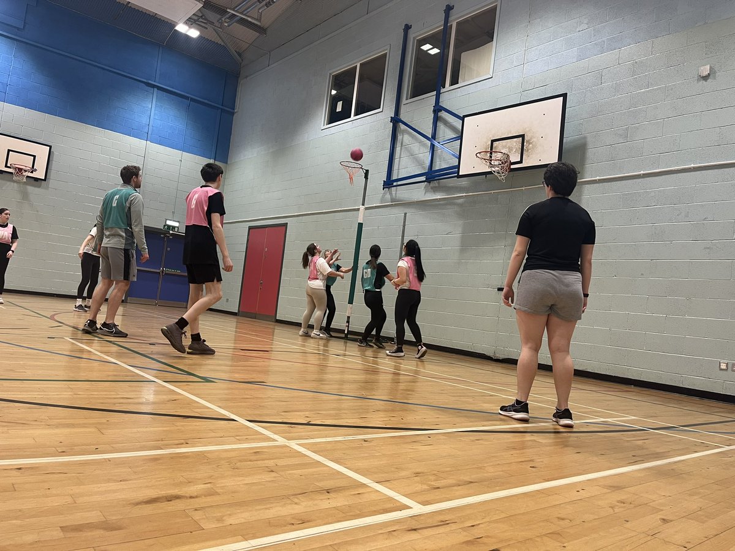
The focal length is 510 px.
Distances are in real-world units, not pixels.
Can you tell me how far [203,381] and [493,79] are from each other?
24.3 ft

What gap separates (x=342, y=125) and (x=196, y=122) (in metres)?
5.47

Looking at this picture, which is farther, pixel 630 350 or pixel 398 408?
pixel 630 350

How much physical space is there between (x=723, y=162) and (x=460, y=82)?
4.65 meters

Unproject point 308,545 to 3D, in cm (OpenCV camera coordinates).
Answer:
(-14, 64, 122)

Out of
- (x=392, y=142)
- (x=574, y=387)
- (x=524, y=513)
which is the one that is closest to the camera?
(x=524, y=513)

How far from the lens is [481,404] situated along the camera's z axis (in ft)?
12.0

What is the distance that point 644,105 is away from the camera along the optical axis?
269 inches

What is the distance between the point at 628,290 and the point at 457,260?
280 centimetres

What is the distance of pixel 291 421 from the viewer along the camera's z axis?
2.50 metres

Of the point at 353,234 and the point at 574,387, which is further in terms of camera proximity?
the point at 353,234

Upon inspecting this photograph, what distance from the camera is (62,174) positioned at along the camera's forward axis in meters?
12.6

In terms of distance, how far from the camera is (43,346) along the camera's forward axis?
406 centimetres

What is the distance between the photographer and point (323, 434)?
2.30m

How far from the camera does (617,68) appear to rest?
715 cm

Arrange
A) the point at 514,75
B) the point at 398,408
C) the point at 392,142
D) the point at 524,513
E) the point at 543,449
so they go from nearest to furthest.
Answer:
1. the point at 524,513
2. the point at 543,449
3. the point at 398,408
4. the point at 514,75
5. the point at 392,142

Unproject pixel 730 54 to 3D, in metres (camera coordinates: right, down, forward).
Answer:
(4.30, -2.62, 6.10)

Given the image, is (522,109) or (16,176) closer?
(522,109)

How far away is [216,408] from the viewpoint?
8.58 ft

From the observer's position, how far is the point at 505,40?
862 centimetres

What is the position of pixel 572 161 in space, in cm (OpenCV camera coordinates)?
(298, -165, 749)

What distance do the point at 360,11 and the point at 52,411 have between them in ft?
37.2

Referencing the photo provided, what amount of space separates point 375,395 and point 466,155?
19.2 feet
